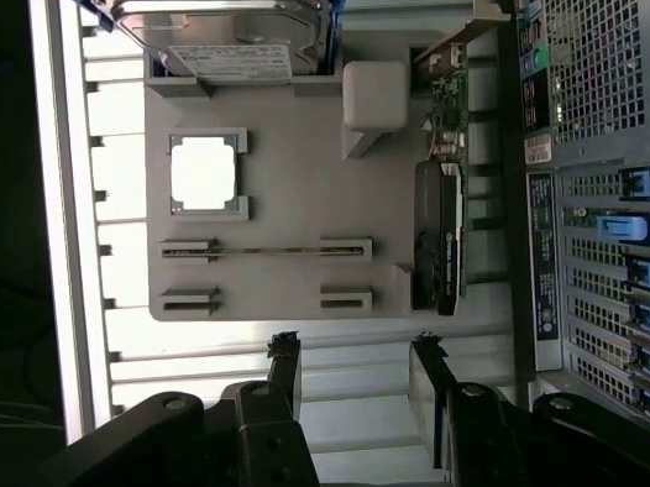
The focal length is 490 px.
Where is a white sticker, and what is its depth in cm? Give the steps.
Position in the image: (237, 61)
Edges: (185, 66), (291, 64)
Apparent size = sqrt((291 - 185)^2 + (66 - 64)^2) = 106 px
Real size: about 6.4 cm
Depth = focal length * real size / apparent size = 490 * 6.4 / 106 = 29.6 cm
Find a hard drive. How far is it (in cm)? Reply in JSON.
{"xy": [225, 20], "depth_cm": 21.7}
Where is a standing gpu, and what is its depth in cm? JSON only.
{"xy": [440, 247], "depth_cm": 28.0}
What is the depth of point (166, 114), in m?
0.348
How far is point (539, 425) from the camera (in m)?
0.101
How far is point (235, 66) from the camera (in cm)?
29.0
